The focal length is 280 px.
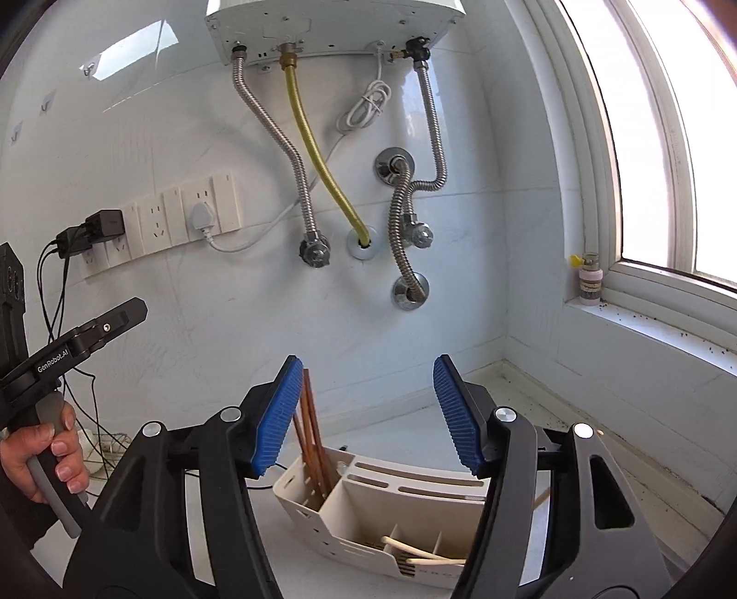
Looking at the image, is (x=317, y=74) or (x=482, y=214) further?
(x=482, y=214)

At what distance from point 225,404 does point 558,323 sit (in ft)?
2.003

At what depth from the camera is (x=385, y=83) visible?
1.235 ft

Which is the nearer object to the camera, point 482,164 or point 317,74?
point 317,74

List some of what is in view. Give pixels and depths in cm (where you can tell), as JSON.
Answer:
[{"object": "small bottle", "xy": [590, 282], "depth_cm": 34.7}, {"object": "cream utensil caddy", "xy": [369, 520], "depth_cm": 22.5}, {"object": "water heater", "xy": [330, 27]}]

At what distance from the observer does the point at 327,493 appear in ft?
0.855

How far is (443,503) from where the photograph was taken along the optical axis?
0.582 feet

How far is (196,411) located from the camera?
1.418 feet

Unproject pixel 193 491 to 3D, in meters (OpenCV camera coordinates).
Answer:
(-0.315, 0.363, 0.345)

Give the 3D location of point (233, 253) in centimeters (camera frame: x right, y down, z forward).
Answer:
(-20.0, -5.8, 39.1)

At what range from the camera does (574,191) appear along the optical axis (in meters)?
0.347

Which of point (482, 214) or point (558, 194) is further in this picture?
point (482, 214)

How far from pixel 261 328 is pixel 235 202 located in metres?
0.201

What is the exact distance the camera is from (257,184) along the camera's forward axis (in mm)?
374

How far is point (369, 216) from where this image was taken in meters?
0.429

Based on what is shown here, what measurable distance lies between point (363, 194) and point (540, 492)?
1.743ft

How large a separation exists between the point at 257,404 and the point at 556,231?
18.47 inches

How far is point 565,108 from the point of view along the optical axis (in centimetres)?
31.0
